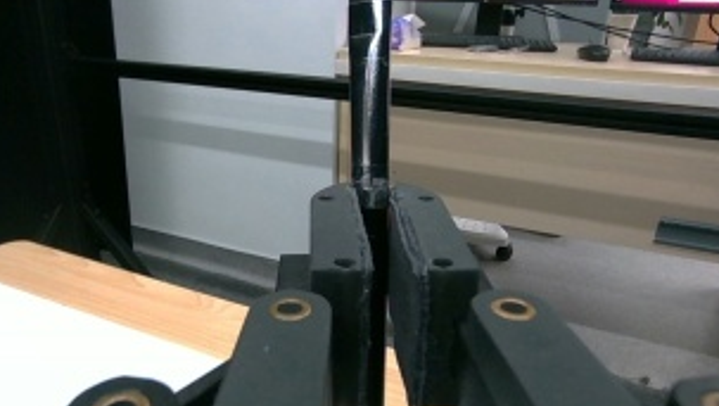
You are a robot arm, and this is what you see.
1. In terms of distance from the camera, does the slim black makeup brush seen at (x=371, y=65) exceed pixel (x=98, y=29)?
no
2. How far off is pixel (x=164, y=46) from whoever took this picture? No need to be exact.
approx. 1.5 m
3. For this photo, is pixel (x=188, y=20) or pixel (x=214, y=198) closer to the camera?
pixel (x=188, y=20)
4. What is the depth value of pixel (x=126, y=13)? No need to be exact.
approx. 1.5 m
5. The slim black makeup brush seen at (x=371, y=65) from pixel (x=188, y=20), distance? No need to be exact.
approx. 1.5 m
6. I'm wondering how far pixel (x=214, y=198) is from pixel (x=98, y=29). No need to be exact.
approx. 0.6 m
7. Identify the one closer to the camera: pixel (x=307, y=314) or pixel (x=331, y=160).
pixel (x=307, y=314)
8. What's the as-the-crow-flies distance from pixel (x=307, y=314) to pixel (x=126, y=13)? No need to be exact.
approx. 1.7 m
